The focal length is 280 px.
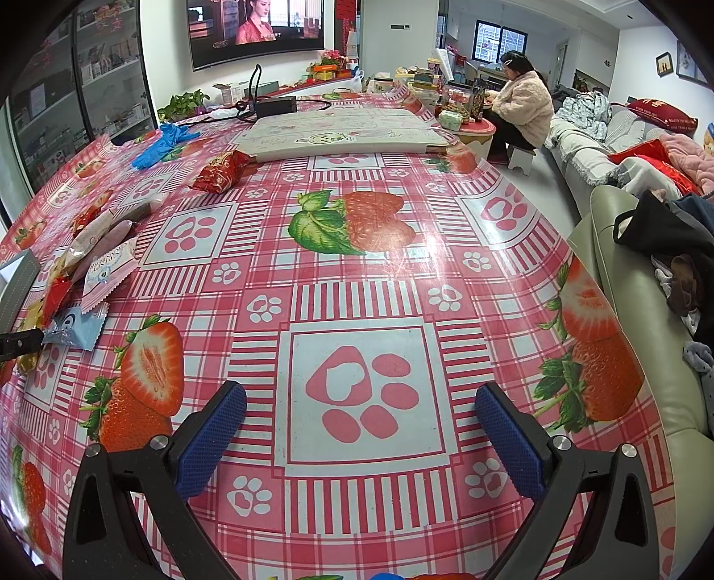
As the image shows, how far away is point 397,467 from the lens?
3.58 inches

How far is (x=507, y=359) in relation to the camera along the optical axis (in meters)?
0.116

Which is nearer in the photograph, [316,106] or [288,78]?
[316,106]

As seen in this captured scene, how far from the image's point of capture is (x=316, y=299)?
13.9 centimetres

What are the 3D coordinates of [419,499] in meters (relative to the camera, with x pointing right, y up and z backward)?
(0.022, -0.072, -0.082)

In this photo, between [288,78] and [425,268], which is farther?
[288,78]

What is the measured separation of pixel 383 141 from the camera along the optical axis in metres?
0.250

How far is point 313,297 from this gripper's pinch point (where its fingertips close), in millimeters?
49

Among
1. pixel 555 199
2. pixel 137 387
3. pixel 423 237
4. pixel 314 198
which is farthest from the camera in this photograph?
pixel 555 199

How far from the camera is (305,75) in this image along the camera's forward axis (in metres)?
2.205

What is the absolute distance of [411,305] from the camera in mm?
137

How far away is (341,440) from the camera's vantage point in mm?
98

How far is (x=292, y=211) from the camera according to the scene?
185mm

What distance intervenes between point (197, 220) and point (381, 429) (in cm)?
19.6

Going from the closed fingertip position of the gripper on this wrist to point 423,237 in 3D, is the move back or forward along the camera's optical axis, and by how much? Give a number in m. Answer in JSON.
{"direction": "forward", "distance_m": 0.040}

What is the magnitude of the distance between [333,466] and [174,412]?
77 millimetres

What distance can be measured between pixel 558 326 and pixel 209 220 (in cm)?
24.2

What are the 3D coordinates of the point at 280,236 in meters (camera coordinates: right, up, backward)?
(-0.051, 0.044, -0.169)

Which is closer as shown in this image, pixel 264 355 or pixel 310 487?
pixel 310 487

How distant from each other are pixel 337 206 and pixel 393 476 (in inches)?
6.73

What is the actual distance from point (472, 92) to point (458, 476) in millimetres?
1468

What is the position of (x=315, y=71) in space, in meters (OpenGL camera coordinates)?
(-0.479, 2.543, -2.168)

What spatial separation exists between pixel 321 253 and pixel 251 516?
0.459 feet

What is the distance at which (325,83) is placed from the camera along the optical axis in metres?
2.236

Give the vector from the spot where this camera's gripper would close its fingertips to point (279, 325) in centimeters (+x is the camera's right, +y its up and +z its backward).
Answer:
(-4.0, 2.6, 0.0)

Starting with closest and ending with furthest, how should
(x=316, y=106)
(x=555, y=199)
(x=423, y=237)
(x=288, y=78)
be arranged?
1. (x=423, y=237)
2. (x=316, y=106)
3. (x=555, y=199)
4. (x=288, y=78)

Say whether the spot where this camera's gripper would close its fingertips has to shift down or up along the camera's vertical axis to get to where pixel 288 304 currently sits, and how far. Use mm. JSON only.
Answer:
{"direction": "up", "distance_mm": 37}
